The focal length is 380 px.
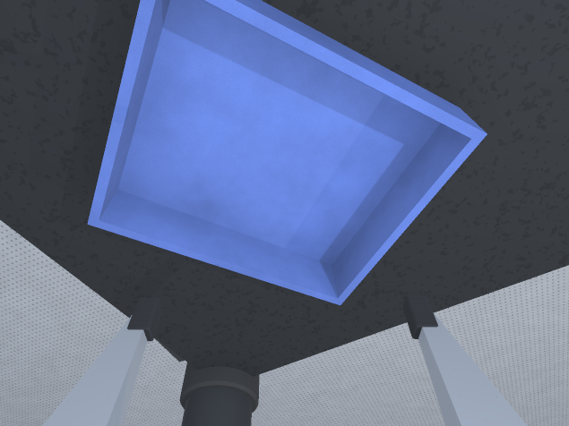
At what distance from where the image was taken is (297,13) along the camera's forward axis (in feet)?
0.718

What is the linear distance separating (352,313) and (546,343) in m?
1.654

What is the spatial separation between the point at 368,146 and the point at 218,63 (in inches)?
4.48

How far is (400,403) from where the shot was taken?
1.865m

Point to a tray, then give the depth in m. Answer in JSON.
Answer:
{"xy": [269, 146], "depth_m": 0.265}

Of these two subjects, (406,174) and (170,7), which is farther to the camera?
(406,174)

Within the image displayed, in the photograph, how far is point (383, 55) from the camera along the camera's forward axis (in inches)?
9.19

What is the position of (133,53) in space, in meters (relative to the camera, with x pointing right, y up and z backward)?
(-0.075, 0.080, -0.191)

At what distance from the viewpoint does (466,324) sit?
1.510 m

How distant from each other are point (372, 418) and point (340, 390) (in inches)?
13.12

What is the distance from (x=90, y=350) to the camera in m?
1.557

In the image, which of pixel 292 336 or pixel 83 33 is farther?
pixel 292 336

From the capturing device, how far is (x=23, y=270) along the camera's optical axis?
128.6 centimetres

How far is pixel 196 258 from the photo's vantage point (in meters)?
0.274

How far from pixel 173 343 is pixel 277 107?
0.912 ft

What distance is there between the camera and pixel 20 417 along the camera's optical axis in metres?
1.866

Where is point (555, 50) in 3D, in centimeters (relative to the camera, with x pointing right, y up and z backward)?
(16.6, 10.0, -23.4)

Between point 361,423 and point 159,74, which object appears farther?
point 361,423
